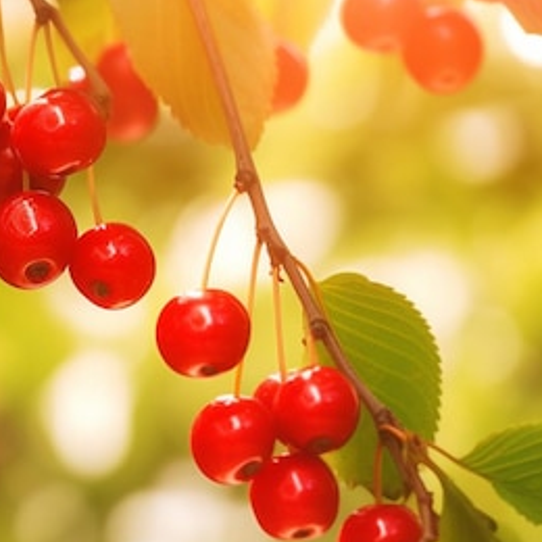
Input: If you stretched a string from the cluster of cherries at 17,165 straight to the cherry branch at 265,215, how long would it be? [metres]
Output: 0.07 m or so.
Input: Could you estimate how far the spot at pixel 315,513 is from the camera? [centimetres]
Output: 49 cm from the camera.
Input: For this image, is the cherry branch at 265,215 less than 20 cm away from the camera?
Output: No
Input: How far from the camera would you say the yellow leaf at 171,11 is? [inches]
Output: About 22 in from the camera.
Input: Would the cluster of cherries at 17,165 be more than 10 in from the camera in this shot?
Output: Yes
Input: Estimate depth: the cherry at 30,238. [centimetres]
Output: The depth is 51 cm.
